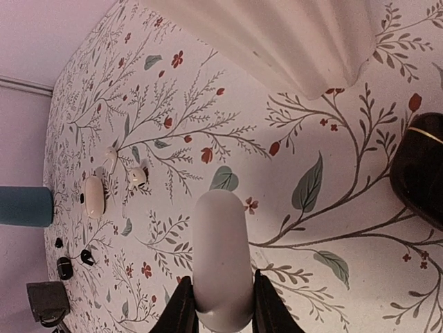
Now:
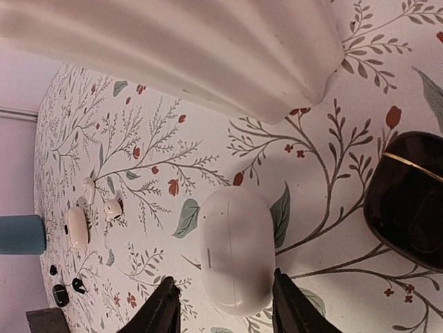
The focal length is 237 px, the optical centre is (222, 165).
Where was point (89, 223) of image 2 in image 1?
[107, 192]
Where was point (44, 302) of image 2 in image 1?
[45, 276]
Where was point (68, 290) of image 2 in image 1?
[73, 263]
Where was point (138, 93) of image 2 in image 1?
[173, 67]
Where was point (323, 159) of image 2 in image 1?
[354, 134]
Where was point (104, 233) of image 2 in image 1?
[123, 202]
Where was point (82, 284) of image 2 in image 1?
[90, 256]
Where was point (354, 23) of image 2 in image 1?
[384, 21]
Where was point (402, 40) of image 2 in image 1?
[425, 40]
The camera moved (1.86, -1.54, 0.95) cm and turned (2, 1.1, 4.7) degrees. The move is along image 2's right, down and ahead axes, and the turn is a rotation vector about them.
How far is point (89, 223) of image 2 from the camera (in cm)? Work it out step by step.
Match in image 1: (107, 192)
Lens distortion: too large to triangulate
Depth ≈ 24.7 cm
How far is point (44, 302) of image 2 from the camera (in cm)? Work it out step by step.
Match in image 1: (45, 276)
Lens distortion: too large to triangulate
Depth ≈ 50.0 cm
